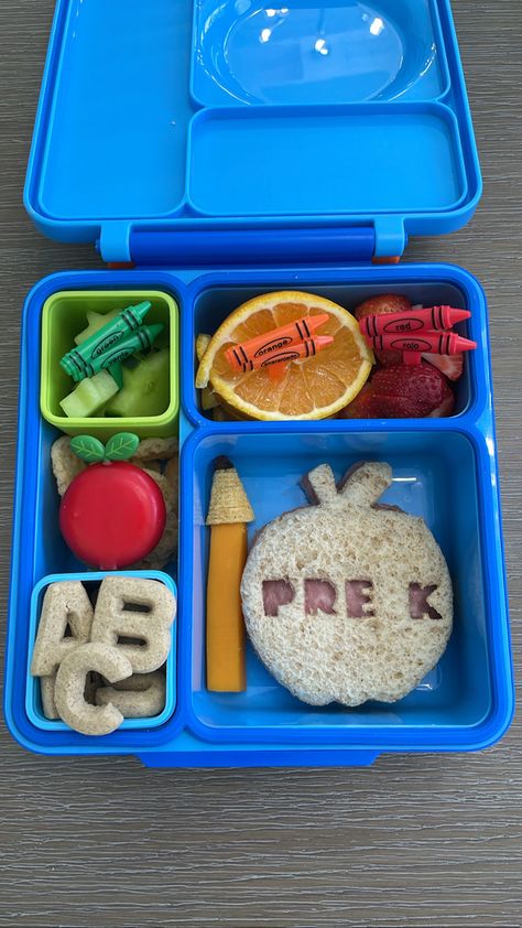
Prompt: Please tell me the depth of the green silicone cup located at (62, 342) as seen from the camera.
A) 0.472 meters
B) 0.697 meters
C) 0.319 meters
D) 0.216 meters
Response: A

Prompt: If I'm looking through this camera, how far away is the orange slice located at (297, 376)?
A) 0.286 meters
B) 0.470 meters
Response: B

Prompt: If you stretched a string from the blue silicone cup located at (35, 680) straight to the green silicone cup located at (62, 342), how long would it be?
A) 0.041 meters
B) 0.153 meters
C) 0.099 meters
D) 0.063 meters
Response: B

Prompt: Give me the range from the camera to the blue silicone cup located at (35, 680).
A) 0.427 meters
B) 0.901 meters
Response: A

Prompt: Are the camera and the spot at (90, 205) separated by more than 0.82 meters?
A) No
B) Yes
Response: A

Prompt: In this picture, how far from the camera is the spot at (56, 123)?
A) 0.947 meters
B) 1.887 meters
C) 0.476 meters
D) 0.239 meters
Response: C

